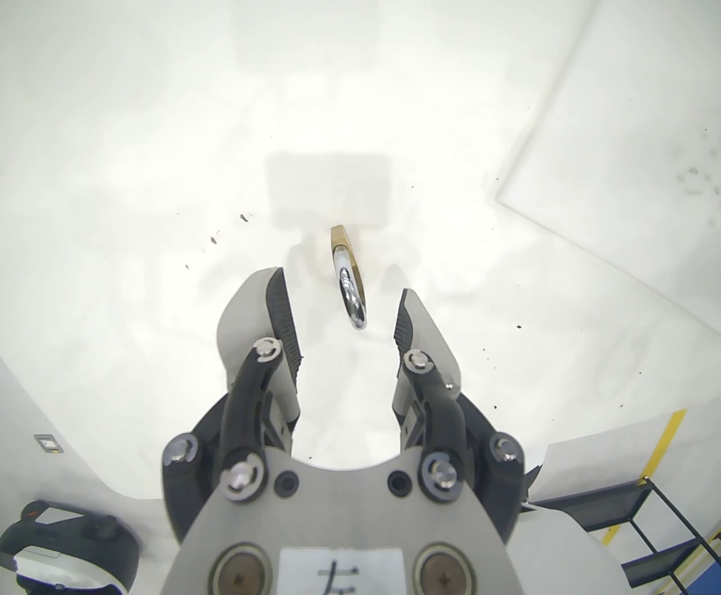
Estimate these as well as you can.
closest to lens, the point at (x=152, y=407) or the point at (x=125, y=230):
the point at (x=125, y=230)
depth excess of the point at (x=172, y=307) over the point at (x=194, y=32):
61 millimetres
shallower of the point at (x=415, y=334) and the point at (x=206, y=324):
the point at (x=415, y=334)
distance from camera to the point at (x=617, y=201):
155 millimetres
